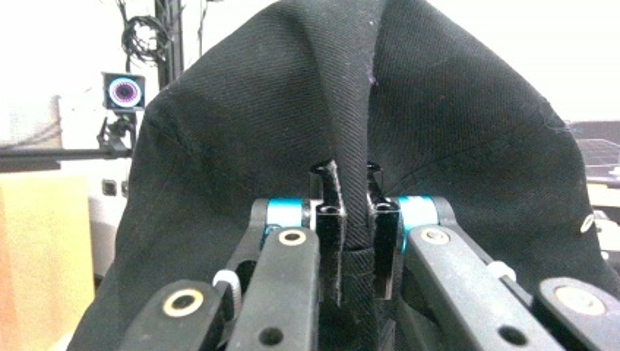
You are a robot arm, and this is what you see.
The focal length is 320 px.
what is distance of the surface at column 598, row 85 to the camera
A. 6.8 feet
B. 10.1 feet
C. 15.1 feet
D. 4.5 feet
D
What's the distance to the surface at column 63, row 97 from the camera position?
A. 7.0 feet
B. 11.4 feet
A
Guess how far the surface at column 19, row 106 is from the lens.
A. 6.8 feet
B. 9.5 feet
A
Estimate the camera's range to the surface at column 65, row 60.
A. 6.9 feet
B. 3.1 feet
A
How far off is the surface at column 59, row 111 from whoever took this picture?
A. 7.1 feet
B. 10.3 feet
A
